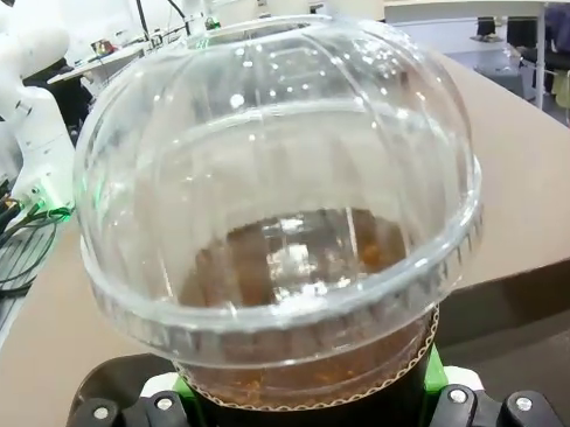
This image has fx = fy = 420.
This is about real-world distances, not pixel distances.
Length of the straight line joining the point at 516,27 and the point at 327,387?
Roughly 444.5 cm.
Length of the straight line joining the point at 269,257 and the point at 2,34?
Roughly 85.6 cm.
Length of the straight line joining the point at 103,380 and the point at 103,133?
Roughly 18.9 cm.
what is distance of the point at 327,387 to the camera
Roughly 8.0 cm.
